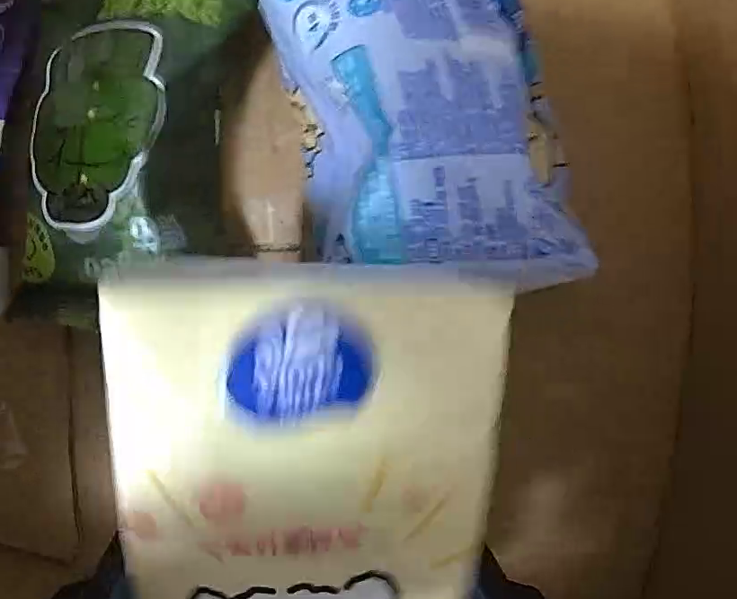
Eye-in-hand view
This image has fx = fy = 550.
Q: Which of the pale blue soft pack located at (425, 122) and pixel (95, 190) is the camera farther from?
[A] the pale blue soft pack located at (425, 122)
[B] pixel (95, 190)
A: [B]
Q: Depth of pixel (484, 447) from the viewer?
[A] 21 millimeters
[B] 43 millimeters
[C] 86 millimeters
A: [C]
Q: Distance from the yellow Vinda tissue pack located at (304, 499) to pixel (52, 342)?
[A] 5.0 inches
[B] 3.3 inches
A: [A]
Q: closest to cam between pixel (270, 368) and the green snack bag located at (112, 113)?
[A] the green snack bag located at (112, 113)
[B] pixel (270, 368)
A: [B]
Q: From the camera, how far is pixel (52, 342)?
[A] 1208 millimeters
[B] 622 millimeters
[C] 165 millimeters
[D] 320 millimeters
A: [C]
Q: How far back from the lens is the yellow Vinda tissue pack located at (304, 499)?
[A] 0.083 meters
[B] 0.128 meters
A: [A]
